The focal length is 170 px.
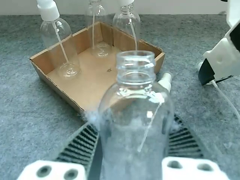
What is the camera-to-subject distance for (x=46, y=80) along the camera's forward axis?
0.263 meters

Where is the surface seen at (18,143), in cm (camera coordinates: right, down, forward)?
(-13.3, 7.1, 22.2)

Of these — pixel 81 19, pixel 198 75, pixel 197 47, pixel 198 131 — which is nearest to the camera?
pixel 198 131

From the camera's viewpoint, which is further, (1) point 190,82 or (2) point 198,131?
(1) point 190,82

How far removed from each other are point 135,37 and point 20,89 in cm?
20.7

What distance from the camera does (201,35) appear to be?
1.193 feet

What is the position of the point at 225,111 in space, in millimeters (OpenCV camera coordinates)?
(153, 31, 245)

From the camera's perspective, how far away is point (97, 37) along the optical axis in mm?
293

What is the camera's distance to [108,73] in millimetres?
296

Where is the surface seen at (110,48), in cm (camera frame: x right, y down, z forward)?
(-1.8, -8.0, 32.7)

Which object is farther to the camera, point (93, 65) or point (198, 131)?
point (93, 65)

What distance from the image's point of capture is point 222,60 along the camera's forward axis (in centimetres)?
21.2

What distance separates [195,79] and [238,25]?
0.385 ft

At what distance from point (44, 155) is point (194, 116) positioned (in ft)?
0.674

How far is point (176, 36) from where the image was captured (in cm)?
36.5

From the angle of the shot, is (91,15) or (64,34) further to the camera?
(91,15)

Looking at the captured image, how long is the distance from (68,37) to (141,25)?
0.207 metres

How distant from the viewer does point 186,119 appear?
0.777ft

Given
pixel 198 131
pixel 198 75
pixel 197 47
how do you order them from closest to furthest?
1. pixel 198 131
2. pixel 198 75
3. pixel 197 47

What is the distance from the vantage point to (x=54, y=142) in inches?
8.70

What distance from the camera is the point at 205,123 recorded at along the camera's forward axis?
0.233m

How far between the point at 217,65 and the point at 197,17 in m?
0.239

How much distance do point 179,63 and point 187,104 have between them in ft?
0.303
